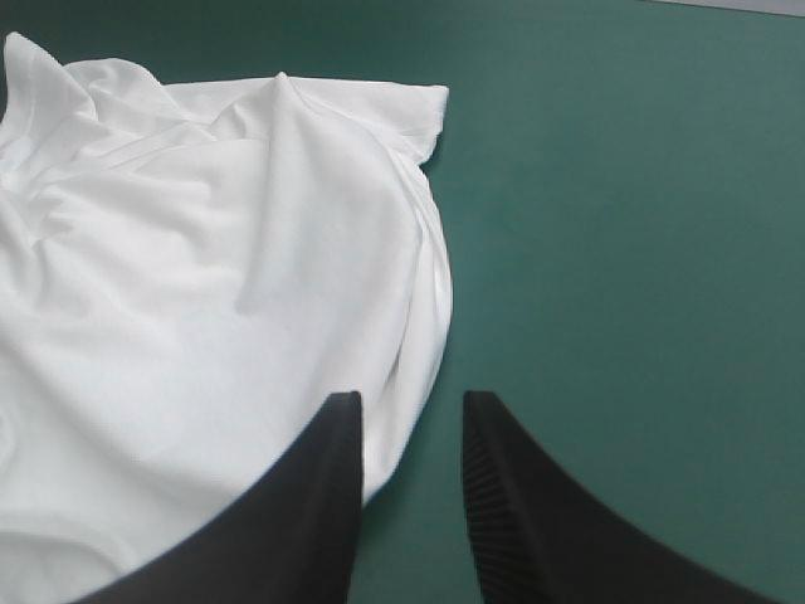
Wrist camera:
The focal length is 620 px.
Q1. teleop check: sideways distance from claw to the T-shirt at x=190, y=278?
A1. left 120 millimeters

Q2. Check whether the sleeve at x=403, y=106 sits less than 200 millimeters away from the jaw tips. Yes or no?
A2. no

Q3. What forward distance along the tool axis separates the fingertips from the T-shirt at x=190, y=278?
A3. 224 millimeters

